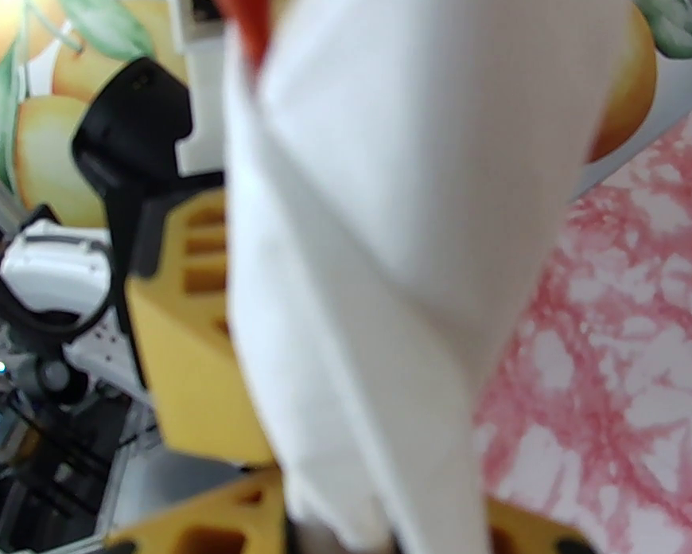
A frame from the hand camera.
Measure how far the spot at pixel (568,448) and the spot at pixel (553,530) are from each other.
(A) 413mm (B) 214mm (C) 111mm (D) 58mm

(A)

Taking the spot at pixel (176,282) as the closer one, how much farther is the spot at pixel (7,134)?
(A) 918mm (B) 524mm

(B)

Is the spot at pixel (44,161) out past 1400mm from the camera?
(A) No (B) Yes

(A)

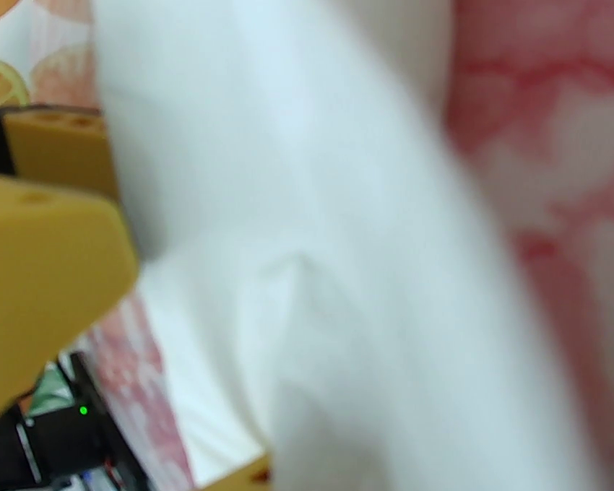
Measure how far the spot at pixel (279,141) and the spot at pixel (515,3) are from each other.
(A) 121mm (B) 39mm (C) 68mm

(B)

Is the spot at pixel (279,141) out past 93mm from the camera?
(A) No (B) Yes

(A)

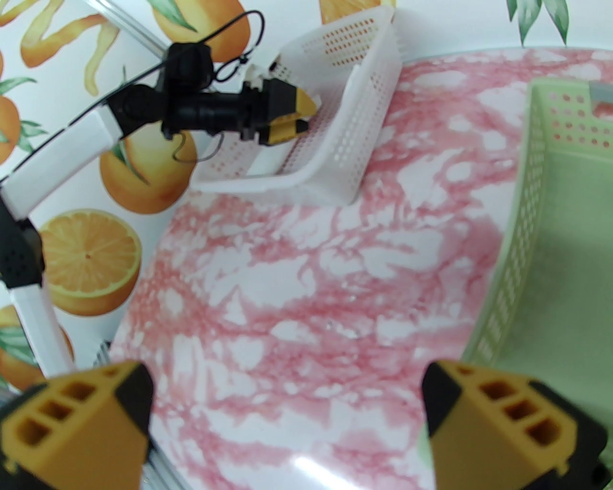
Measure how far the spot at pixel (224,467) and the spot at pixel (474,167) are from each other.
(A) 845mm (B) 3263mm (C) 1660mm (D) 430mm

(D)

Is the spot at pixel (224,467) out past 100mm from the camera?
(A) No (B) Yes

(B)

